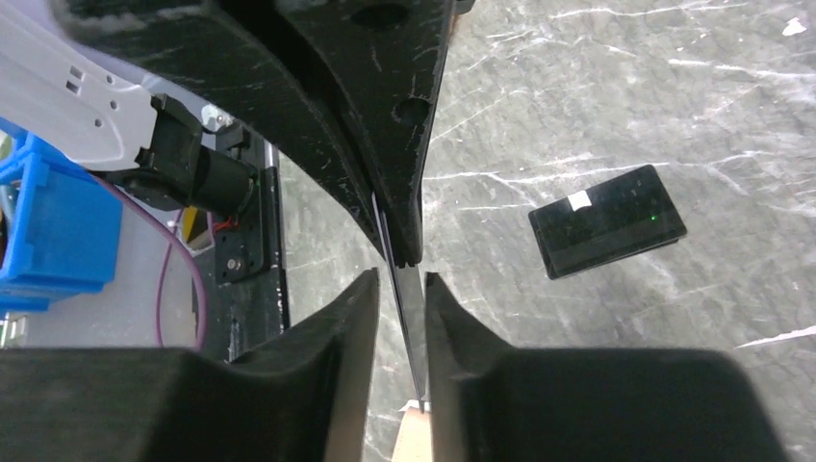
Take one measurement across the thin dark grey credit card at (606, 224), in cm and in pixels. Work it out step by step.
Actual size ≈ 5.4 cm
Opposite edges: (592, 186), (619, 258)
Size in the image = √((619 - 592)² + (258 - 186)²) = 77 px
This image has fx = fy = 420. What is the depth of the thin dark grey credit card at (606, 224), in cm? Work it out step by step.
Depth = focal length · actual size / size in the image = 420 · 5.4 / 77 = 29.5 cm
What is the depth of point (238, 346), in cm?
41.5
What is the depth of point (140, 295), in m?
0.509
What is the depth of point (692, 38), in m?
0.295
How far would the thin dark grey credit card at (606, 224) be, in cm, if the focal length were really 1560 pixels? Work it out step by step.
Depth = focal length · actual size / size in the image = 1560 · 5.4 / 77 = 109.4 cm
